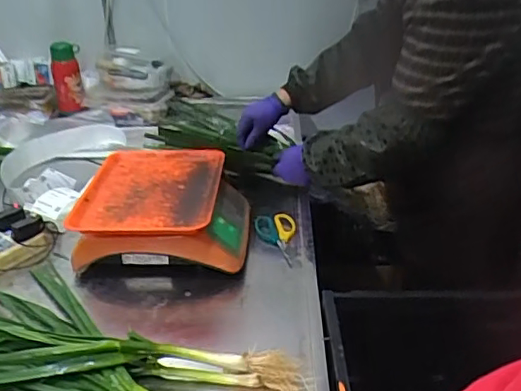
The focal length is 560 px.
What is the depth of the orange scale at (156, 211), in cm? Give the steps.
Opposite edges: (63, 222), (249, 220)
Actual size: about 33.0 cm
Apparent size = sqrt((249 - 63)^2 + (222 - 220)^2) = 186 px
Distance from the camera = focal length * actual size / apparent size = 560 * 33.0 / 186 = 99.4 cm
